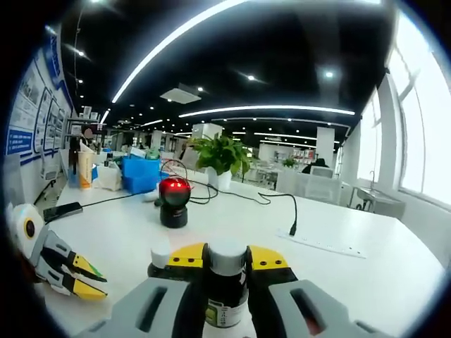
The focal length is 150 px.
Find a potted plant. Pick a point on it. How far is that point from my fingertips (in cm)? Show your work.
Where the fingertips would meet: pixel (244, 234), depth ≈ 12.8 cm
Potted plant: pixel (223, 155), depth ≈ 79.0 cm
Forward = object depth - fingertip depth = 79.0 - 12.8 = 66.2 cm
Right of the fingertips ≈ -5.9 cm
Down from the fingertips ≈ -15.5 cm
Total distance = sqrt(forward^2 + right^2 + down^2) = sqrt(66.2^2 + (-5.9)^2 + (-15.5)^2) = 68.2 cm
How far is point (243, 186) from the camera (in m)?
1.047
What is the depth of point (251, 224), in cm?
46.6
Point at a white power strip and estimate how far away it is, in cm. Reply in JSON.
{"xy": [303, 239], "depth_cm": 37.3}
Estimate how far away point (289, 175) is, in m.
1.100
